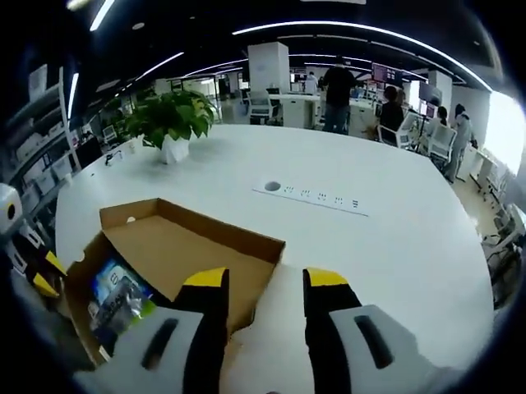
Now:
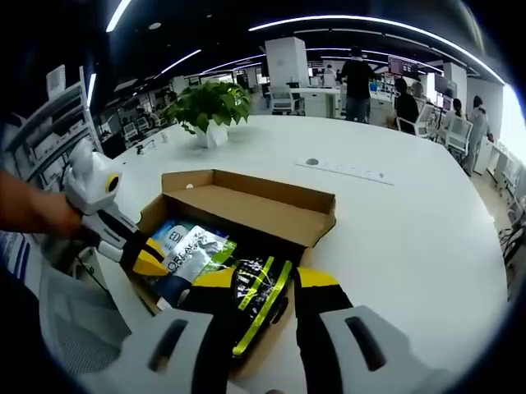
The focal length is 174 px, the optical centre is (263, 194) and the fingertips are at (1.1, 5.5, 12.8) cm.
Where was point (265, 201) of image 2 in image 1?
[208, 244]
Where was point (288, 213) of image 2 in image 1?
[233, 261]
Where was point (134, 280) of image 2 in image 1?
[79, 322]
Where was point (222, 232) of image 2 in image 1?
[147, 288]
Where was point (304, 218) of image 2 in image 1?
[248, 270]
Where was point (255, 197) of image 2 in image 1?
[199, 237]
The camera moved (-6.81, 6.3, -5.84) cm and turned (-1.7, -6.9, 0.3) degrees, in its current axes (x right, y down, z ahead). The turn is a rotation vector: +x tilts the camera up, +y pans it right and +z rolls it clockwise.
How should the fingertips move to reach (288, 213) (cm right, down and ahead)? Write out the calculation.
Match in image 1: (233, 261)
Lens distortion: too large to triangulate
Depth by eye: about 29.5 cm
Right of the camera: about 4.4 cm
Down from the camera: about 3.3 cm
Offset = (right, down, depth) - fingertips = (4.4, 3.3, 29.5) - (1.1, 5.5, 12.8) = (3.3, -2.2, 16.7) cm
Between the fingers? no
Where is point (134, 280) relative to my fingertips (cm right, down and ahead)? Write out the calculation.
Match in image 1: (79, 322)
Lens distortion: too large to triangulate
Depth by eye: about 17.2 cm
Right of the camera: about -18.4 cm
Down from the camera: about 12.3 cm
Offset = (right, down, depth) - fingertips = (-18.4, 12.3, 17.2) - (1.1, 5.5, 12.8) = (-19.5, 6.8, 4.4) cm
Between the fingers? no
